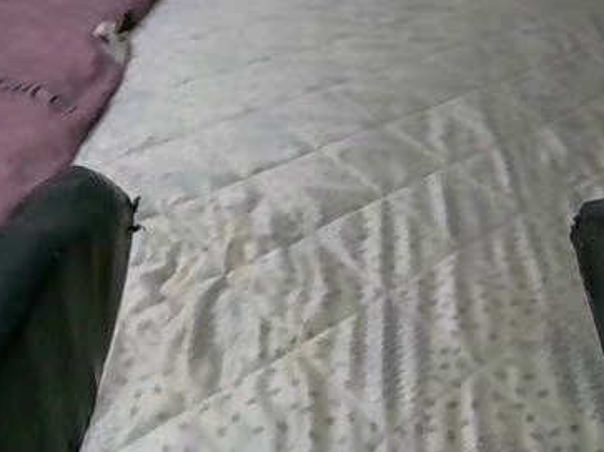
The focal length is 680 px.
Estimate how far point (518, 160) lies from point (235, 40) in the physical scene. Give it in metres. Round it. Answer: About 0.40 m.
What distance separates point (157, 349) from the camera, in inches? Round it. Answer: About 21 in.
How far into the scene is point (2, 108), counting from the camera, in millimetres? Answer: About 688 mm.
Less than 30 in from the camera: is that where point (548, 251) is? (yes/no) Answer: Yes.
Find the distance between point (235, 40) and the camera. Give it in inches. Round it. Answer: About 35 in.
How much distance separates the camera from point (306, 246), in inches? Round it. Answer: About 24 in.
